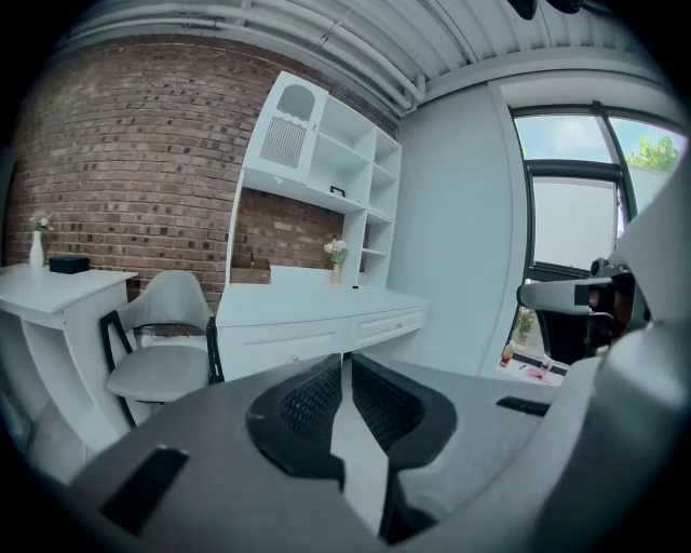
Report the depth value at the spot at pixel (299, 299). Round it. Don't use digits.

Sixty-two centimetres.

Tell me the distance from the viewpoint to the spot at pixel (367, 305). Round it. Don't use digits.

Seventy centimetres.

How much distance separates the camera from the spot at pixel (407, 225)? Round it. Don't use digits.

One hundred thirty-seven centimetres.

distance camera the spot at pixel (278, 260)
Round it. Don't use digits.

One hundred two centimetres.

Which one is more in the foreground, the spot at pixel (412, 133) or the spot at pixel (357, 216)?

The spot at pixel (357, 216).

